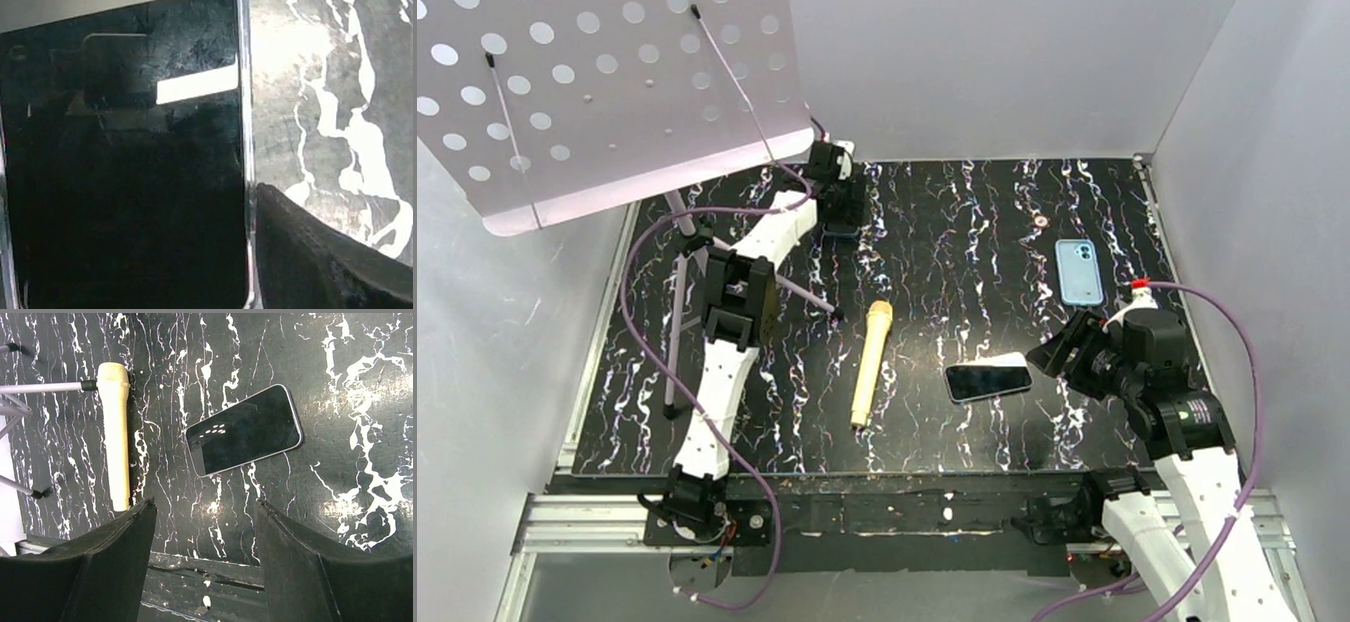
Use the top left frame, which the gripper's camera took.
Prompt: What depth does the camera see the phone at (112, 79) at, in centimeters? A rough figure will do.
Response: 13 cm.

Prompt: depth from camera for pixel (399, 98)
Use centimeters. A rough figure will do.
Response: 16 cm.

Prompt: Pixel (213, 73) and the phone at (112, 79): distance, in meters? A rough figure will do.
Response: 0.03 m.

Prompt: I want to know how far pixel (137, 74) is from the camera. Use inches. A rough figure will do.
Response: 5 in.

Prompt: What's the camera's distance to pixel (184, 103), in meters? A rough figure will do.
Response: 0.14 m.

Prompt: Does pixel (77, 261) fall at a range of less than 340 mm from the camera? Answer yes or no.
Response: Yes.

